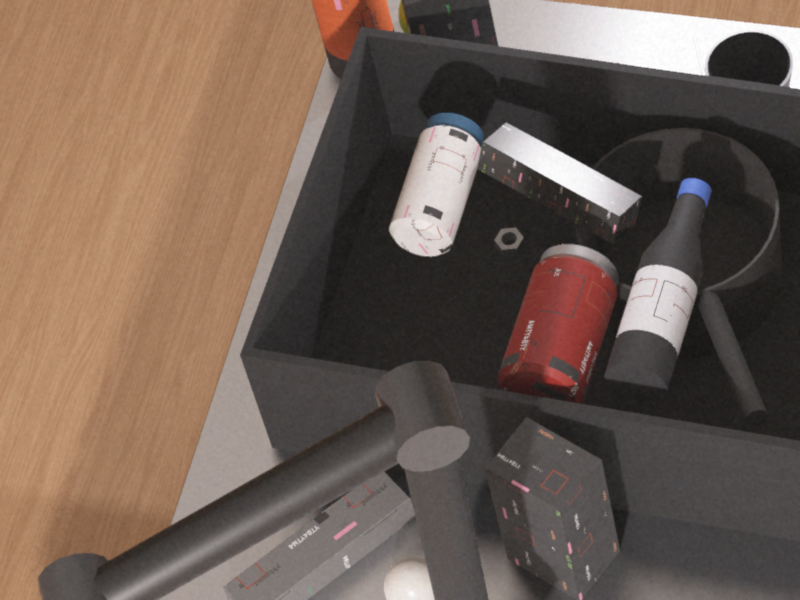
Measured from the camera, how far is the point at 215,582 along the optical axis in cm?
339.1

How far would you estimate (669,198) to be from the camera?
11.647 ft

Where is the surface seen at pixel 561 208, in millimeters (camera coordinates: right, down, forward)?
(157, -89, 3404)

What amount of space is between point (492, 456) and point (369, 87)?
43.5 cm

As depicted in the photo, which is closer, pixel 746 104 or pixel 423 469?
pixel 423 469

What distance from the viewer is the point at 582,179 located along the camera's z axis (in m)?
3.399

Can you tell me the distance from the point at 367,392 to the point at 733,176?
0.455 m

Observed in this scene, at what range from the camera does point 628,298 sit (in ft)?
11.096

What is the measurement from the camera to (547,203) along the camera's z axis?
11.192 feet

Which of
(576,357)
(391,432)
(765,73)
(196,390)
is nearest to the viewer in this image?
(391,432)

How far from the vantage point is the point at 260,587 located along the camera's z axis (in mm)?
3336

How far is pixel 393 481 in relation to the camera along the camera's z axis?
338.0 cm

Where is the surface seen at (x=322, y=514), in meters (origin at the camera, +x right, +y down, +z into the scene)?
(-0.075, 0.206, 3.371)

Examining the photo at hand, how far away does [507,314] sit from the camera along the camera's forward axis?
11.513 feet

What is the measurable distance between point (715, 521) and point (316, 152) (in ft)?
1.754

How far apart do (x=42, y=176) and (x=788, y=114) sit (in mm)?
1433

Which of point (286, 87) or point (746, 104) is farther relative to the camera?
point (286, 87)

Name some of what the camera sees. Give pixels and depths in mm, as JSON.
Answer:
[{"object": "nut", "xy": [507, 236], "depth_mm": 3554}]
